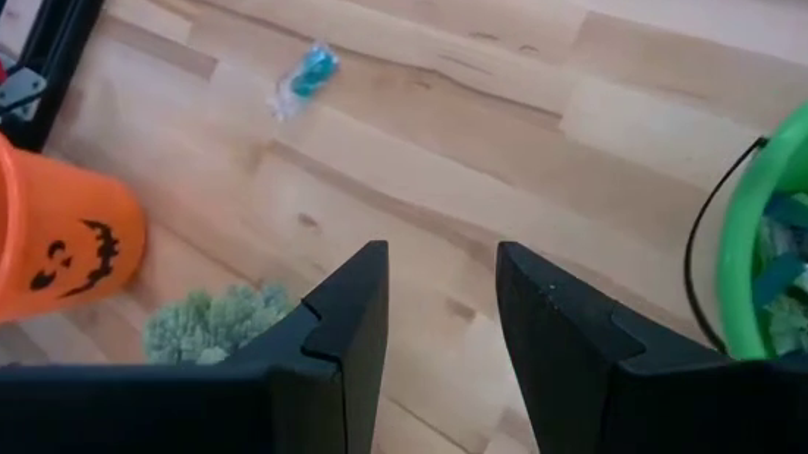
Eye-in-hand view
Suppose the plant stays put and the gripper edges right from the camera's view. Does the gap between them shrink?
no
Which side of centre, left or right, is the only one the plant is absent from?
right
